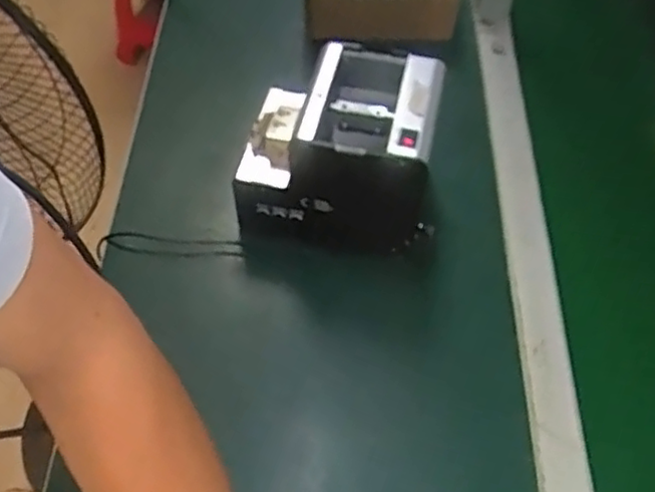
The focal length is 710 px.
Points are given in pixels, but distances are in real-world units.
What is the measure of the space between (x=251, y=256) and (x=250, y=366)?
119 millimetres

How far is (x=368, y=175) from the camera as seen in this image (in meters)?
0.586

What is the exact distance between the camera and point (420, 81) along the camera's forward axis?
63.4 cm

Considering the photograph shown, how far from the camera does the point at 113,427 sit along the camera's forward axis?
1.133 ft

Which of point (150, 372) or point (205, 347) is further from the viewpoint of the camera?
point (205, 347)

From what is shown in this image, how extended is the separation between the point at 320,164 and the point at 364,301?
13.7cm

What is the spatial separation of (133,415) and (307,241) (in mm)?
344

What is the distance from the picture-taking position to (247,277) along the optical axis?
677 millimetres

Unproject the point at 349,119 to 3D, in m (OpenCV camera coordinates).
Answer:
(0.020, -0.114, 0.640)

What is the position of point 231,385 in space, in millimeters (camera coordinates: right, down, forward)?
(-87, 125, 633)

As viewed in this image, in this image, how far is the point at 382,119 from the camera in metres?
0.619

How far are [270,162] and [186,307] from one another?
158mm

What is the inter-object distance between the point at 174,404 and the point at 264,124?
37.1cm

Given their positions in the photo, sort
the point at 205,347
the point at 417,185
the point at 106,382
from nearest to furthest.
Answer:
1. the point at 106,382
2. the point at 417,185
3. the point at 205,347

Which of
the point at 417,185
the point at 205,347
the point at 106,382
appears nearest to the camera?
the point at 106,382

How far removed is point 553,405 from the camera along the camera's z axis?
0.594 metres

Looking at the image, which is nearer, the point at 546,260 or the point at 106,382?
the point at 106,382

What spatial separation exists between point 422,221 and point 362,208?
5.7 cm

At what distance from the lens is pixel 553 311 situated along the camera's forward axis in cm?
60.9

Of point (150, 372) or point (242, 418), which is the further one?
point (242, 418)

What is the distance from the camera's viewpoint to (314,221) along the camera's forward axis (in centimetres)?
65.1

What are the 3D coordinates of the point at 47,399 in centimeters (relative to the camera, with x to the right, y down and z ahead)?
(-14.2, 7.8, 35.2)

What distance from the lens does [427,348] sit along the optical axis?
61.9 cm
